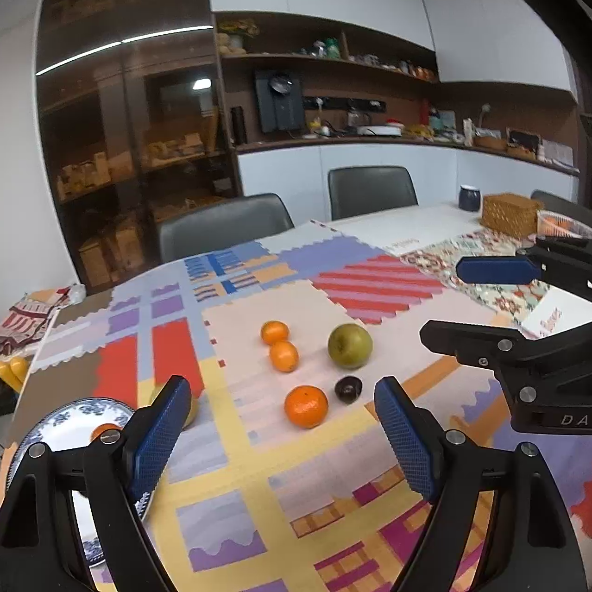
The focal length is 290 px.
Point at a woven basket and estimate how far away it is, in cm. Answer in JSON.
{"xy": [511, 214], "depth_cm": 57.1}
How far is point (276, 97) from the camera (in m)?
1.259
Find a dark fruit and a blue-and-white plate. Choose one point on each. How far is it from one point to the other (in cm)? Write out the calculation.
Dark fruit: at (349, 387), depth ≈ 25.5 cm
Blue-and-white plate: at (68, 427), depth ≈ 24.6 cm
Offset in the image plane ≈ 32.6 cm
Depth offset = 25.5 - 24.6 = 0.9 cm
Straight-line distance = √(offset in the image plane² + depth offset²) = √(32.6² + 0.9²) = 32.6 cm
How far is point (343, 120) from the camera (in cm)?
150.5
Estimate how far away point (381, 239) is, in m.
0.626
